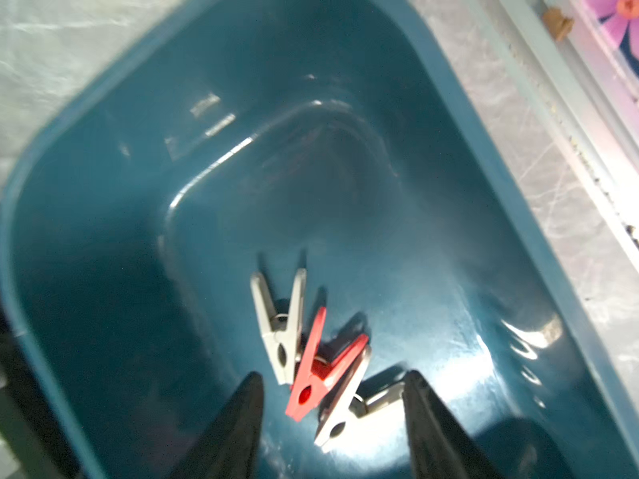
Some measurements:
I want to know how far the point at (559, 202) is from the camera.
about 0.12 m

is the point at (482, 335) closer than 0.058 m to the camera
no

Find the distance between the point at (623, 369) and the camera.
about 0.12 m

